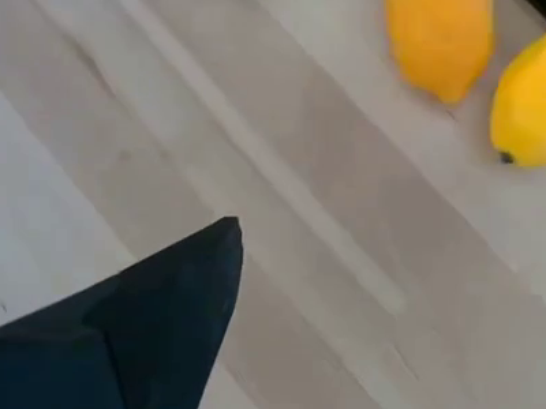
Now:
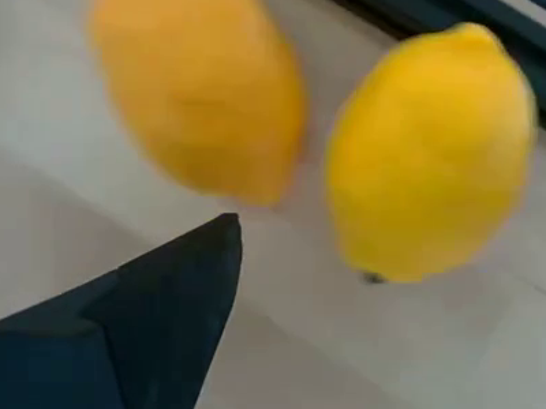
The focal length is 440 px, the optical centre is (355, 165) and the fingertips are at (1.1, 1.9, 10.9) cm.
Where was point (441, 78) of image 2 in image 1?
out of view
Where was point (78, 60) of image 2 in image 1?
out of view
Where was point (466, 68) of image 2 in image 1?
out of view
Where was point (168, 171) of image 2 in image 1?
[400, 68]
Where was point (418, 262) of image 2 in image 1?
[537, 155]
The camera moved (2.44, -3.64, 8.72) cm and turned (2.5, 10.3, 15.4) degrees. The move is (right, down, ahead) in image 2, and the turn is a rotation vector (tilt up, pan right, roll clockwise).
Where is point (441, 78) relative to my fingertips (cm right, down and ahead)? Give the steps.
Match in image 1: out of view, so can't triangulate
Depth: about 10.5 cm
Right of the camera = (x - centre x) * depth / focal length = (441 - 355) * 10.5 / 440 = 2.1 cm
Down from the camera = (y - centre y) * depth / focal length = (78 - 165) * 10.5 / 440 = -2.1 cm
From the fingertips = (right, down, depth) - fingertips = (2.1, -2.1, 10.5) - (1.1, 1.9, 10.9) = (1.0, -4.0, -0.4) cm
Would closing now pinch that exact spot? no
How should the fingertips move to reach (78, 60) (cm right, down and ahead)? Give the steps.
Match in image 1: out of view, so can't triangulate
Depth: about 14.4 cm
Right of the camera = (x - centre x) * depth / focal length = (78 - 355) * 14.4 / 440 = -9.1 cm
Down from the camera = (y - centre y) * depth / focal length = (60 - 165) * 14.4 / 440 = -3.4 cm
From the fingertips = (right, down, depth) - fingertips = (-9.1, -3.4, 14.4) - (1.1, 1.9, 10.9) = (-10.2, -5.3, 3.5) cm
Would closing now pinch that exact spot? no
